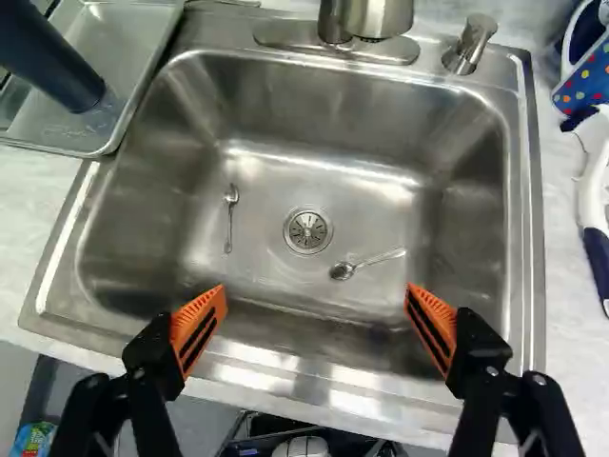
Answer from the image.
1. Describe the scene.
A stainless steel sink set in a light countertop is seen from above, with two spoons lying in its basin near the drain. A metal tray sits at the upper left, and a blue item with colorful dots is at the upper right. Two black gripper fingers with orange tips reach in from the bottom.
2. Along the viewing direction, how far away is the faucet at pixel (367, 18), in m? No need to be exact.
0.14
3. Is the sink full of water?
No, the sink isn't full of water.
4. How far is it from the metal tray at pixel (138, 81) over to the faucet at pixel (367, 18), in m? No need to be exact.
0.34
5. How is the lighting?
Bright, with reflections on the metal
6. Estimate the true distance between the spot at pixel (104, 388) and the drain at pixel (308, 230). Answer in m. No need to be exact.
0.42
